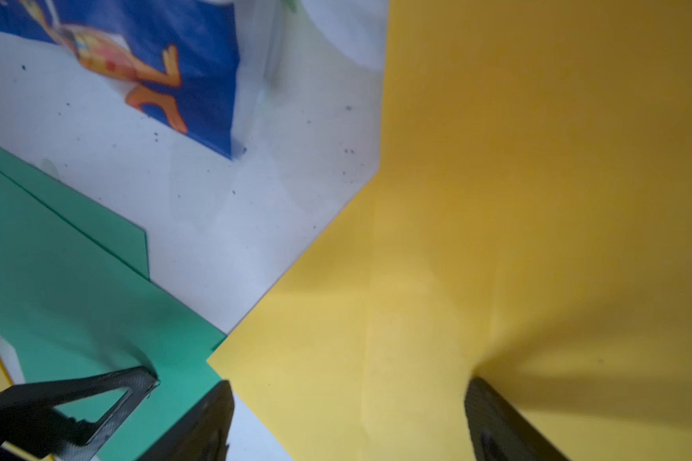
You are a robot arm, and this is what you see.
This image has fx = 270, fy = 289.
1. Measuring sideways from the green paper at [100, 224], which edge of the frame, left or right, could a ruler reach only in the longest distance?
Right.
2. If this photo were rotated 360 degrees, which side would the green paper at [100, 224] be on, left or right?
Left.
